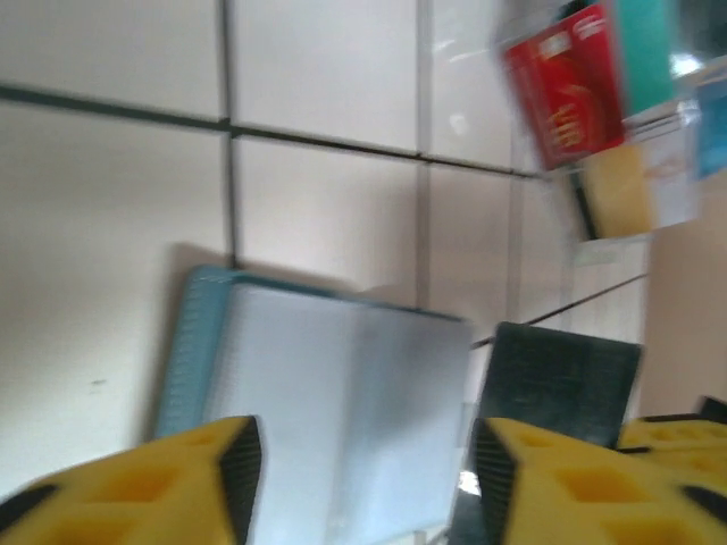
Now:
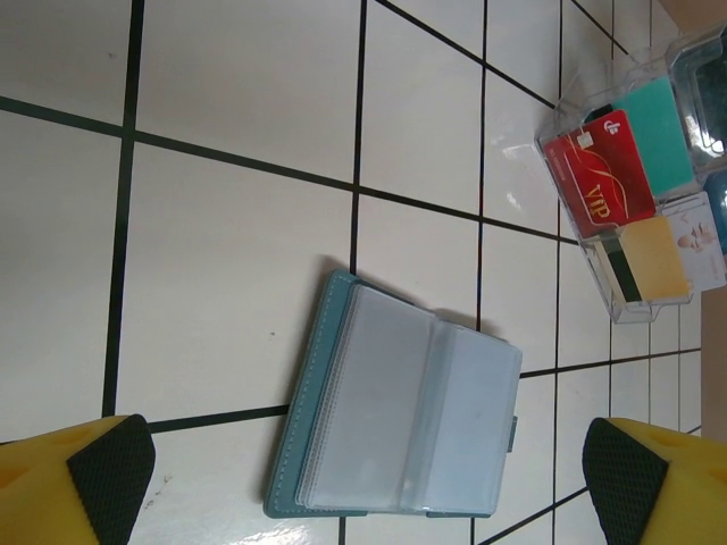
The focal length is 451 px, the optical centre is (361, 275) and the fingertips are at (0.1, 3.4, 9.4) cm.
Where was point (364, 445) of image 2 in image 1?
[272, 501]
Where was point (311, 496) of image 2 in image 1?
out of view
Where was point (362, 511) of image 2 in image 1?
out of view
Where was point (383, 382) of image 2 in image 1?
[291, 414]
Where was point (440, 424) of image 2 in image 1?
[375, 439]
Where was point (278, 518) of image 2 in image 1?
out of view
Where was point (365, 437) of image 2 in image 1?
[271, 492]
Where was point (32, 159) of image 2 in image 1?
out of view
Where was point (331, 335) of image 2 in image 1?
[200, 368]
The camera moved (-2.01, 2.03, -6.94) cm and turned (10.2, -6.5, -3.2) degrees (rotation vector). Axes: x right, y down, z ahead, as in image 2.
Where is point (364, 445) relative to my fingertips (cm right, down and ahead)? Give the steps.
In image 1: (272, 501)
Lens distortion: small
With the camera's turn undone = (272, 501) rotated by (-10.2, 6.5, 3.2) degrees = (301, 602)
Parallax in y = 602 - 445 = 157 px
Pixels from centre = 602 - 275 = 327 px
Depth = (focal length × move down - pixels from centre × move ahead) / parallax = (451 × 2.03 - 327 × (-6.94)) / 157 = (915.53 - (-2269.38)) / 157 = 3184.91 / 157 = 20.3 cm
Right of the camera = (x - centre x) × depth / focal length = (364 - 361) × 20.3 / 451 = 0.1 cm
Down from the camera = (y - centre y) × depth / focal length = (445 - 275) × 20.3 / 451 = 7.7 cm
Offset = (right, down, depth) - fingertips = (0.1, 7.7, 20.3) - (0.1, 3.4, 9.4) = (0.0, 4.3, 10.9) cm
If I closed now, would that point be between the fingertips? no
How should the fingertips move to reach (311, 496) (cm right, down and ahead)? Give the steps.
In image 1: out of view, so can't triangulate
Estimated depth ≈ 18.0 cm
Right of the camera = (x - centre x) × depth / focal length = (311 - 361) × 18.0 / 451 = -2.0 cm
Down from the camera = (y - centre y) × depth / focal length = (496 - 275) × 18.0 / 451 = 8.8 cm
Offset = (right, down, depth) - fingertips = (-2.0, 8.8, 18.0) - (0.1, 3.4, 9.4) = (-2.1, 5.4, 8.6) cm
If I closed now, would that point be between the fingertips? no
